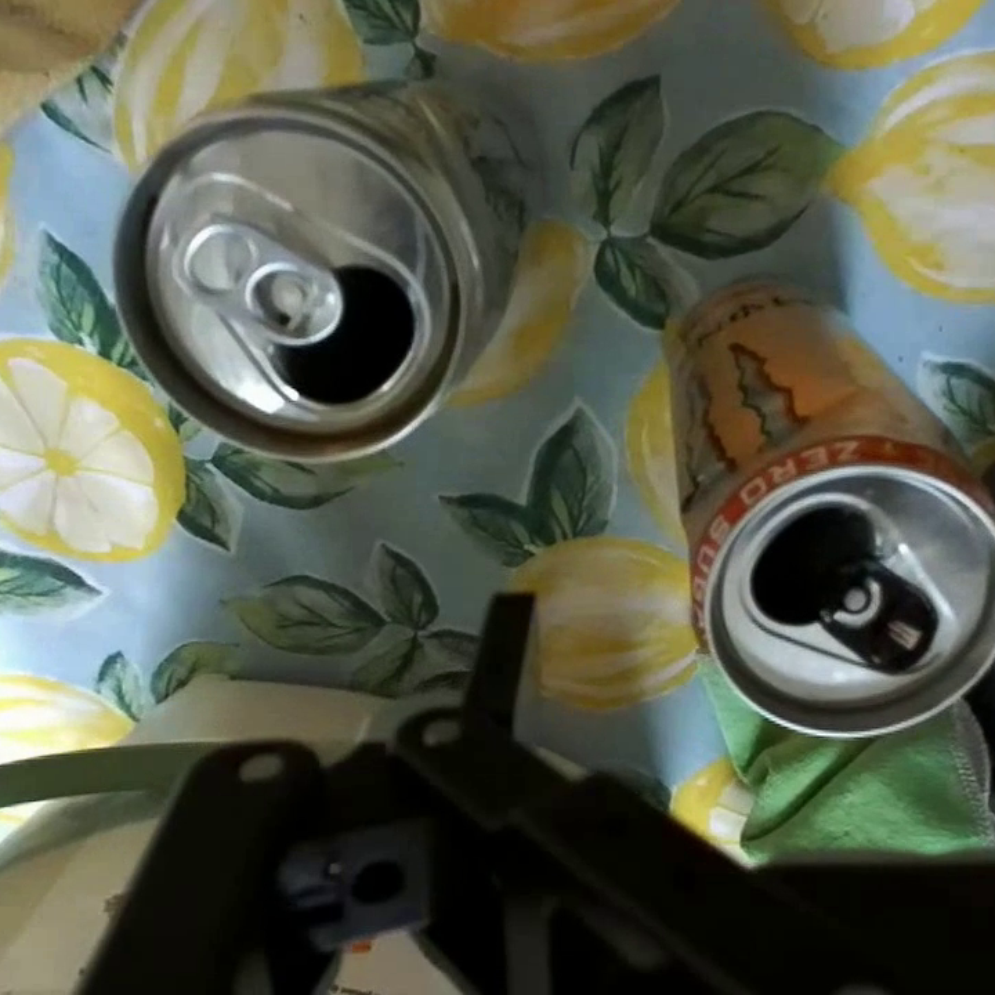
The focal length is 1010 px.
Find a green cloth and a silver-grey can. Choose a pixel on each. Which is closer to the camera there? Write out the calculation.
Green cloth: pixel (867, 793), depth ≈ 32.8 cm
Silver-grey can: pixel (300, 278), depth ≈ 15.2 cm
Compare the depths: 15.2 < 32.8
Closer to the camera: silver-grey can
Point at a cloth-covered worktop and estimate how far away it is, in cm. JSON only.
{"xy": [355, 531], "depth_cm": 33.6}
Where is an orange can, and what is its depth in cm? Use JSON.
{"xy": [825, 485], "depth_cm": 16.9}
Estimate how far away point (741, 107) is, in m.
0.28
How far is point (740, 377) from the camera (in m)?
0.23
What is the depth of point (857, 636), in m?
0.18
